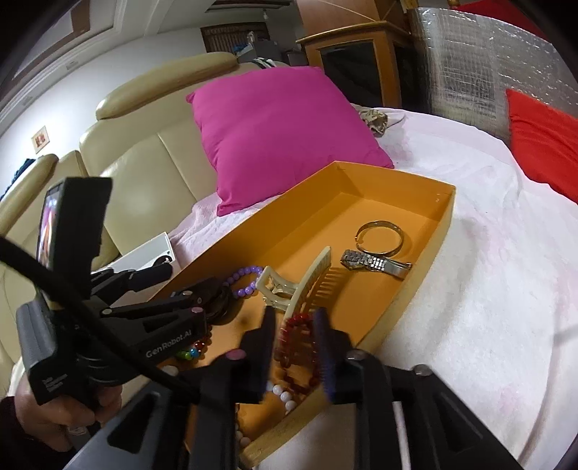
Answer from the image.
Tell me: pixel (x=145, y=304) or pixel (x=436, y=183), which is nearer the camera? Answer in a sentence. In the depth comparison of pixel (x=145, y=304) and pixel (x=436, y=183), the closer one is pixel (x=145, y=304).
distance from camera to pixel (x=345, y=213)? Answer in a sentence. Pixel (x=345, y=213) is at a depth of 12.8 inches.
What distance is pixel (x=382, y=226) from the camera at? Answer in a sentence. Pixel (x=382, y=226) sits 11.1 inches from the camera.
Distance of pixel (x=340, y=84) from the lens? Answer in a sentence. The estimated depth of pixel (x=340, y=84) from the camera is 29.8 inches.
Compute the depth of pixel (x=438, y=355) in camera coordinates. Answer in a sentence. From where the picture was taken, pixel (x=438, y=355) is about 5.9 inches away.
